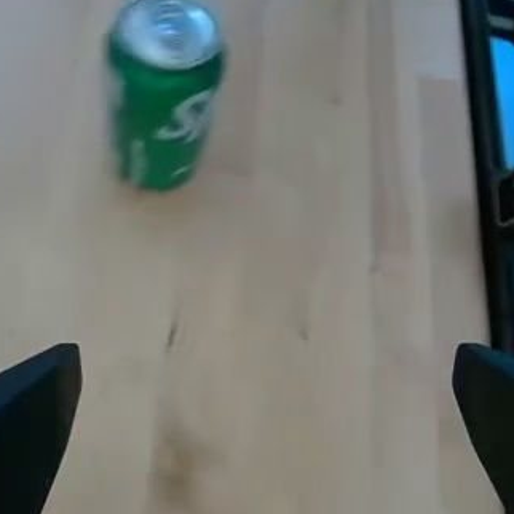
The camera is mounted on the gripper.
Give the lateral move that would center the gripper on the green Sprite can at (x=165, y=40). 3.6 cm to the left, more or less.
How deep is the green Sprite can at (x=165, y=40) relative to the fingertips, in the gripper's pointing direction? 19.4 cm forward.
